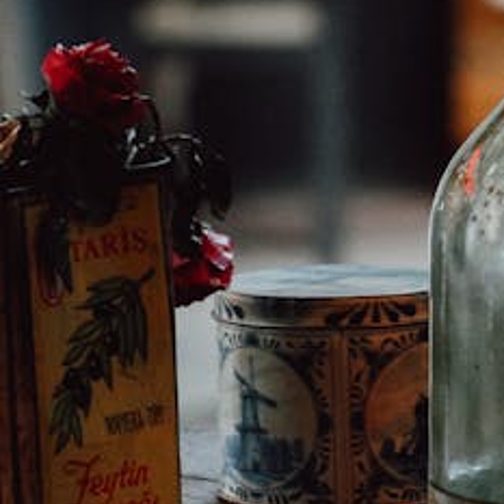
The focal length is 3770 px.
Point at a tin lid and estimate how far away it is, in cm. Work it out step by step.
Location: (319, 293)
Edge pixels: (215, 301), (427, 284)
Span in the image = sqrt((427 - 215)**2 + (301 - 284)**2) = 213 px
Actual span ~ 8.2 cm
Distance = focal length * actual span / span in the image = 3770 * 8.2 / 213 = 145.1 cm
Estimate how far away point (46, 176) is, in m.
1.322
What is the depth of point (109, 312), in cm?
134.1
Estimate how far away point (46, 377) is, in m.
1.326
